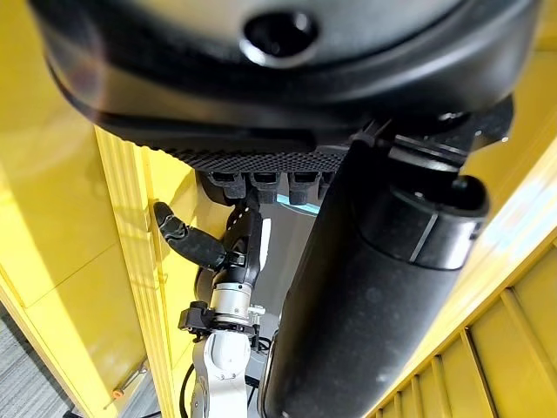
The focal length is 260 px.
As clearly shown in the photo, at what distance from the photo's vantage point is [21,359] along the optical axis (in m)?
0.796

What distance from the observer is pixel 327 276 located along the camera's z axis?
0.065m

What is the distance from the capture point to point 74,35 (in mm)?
43

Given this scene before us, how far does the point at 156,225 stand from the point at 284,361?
1.012 ft

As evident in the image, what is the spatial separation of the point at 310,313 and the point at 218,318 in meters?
0.277

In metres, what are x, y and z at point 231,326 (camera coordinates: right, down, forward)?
(-0.072, 0.128, 0.315)

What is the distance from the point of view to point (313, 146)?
0.072 m

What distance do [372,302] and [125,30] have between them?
6.9 centimetres

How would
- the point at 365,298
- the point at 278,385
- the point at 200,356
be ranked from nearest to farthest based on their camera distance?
1. the point at 365,298
2. the point at 278,385
3. the point at 200,356

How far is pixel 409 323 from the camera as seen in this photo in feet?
0.201

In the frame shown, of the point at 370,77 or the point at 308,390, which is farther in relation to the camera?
the point at 308,390

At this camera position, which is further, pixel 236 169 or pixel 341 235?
pixel 236 169

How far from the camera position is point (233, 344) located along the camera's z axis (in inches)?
12.20

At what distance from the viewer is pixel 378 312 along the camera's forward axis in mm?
62

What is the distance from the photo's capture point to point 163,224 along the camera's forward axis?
0.977 ft

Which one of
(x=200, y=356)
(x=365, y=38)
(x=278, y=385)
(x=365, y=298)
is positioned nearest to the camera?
(x=365, y=38)

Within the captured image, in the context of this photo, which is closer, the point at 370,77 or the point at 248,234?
the point at 370,77

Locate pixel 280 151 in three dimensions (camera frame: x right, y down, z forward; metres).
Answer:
(-0.003, -0.020, 0.077)

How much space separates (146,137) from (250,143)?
26 millimetres

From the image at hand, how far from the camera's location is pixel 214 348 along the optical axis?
1.000 ft

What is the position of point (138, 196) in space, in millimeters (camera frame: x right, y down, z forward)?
(-174, -26, 302)

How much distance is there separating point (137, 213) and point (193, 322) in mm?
147

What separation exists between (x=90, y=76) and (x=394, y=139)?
6.1cm
